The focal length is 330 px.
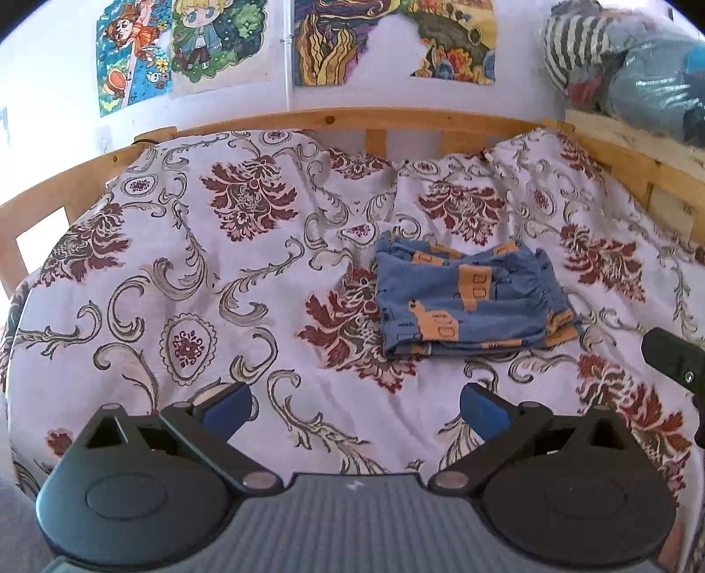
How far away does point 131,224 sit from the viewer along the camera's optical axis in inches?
13.32

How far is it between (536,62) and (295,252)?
87.3cm

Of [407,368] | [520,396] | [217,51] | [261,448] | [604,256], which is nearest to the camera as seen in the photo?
[261,448]

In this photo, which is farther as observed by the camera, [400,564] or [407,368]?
[407,368]

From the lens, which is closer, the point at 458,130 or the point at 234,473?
the point at 234,473

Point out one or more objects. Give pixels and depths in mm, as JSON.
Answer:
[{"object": "blue pants", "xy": [474, 297], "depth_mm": 344}, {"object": "compact stack mid-bedspread", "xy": [176, 264], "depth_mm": 332}]

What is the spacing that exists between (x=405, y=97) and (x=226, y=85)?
1.468ft

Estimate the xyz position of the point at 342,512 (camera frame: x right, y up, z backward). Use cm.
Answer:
(-0.3, -3.8, -5.1)

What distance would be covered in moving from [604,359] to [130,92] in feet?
3.592

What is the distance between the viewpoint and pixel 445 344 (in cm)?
29.0

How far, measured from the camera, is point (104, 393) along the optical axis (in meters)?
0.193

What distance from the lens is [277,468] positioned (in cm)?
20.5

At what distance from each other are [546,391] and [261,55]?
854 mm

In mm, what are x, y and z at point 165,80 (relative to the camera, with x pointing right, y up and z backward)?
(-484, 570, -574)

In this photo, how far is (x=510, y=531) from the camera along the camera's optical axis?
0.137 ft

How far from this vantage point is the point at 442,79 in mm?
669

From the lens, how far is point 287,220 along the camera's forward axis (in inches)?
18.99

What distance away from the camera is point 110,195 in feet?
1.198
